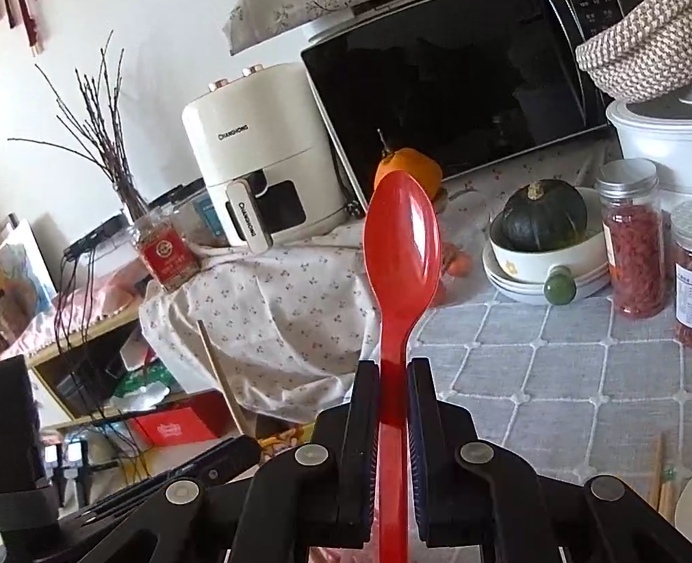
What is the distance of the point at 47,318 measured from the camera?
0.982 m

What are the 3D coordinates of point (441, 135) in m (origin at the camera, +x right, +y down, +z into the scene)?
(0.125, -0.195, 0.532)

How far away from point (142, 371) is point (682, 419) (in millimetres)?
985

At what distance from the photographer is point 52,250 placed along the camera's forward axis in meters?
1.088

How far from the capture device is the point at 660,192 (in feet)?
0.962

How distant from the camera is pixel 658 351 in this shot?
29.3 cm

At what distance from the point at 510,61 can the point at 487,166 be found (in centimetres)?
15.4

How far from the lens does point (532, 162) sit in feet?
1.842

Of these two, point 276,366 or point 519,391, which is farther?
point 276,366

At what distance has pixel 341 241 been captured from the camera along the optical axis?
0.646m

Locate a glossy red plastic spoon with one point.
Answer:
[400,255]

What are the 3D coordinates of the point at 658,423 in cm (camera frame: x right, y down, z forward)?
(23.2, 11.2, 24.1)

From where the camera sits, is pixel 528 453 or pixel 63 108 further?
pixel 63 108

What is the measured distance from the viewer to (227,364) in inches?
29.02

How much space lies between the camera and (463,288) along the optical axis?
20.57 inches

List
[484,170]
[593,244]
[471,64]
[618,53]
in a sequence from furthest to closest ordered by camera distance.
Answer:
[484,170] → [471,64] → [593,244] → [618,53]

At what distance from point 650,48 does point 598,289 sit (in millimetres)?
253

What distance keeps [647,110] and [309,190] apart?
0.494 m
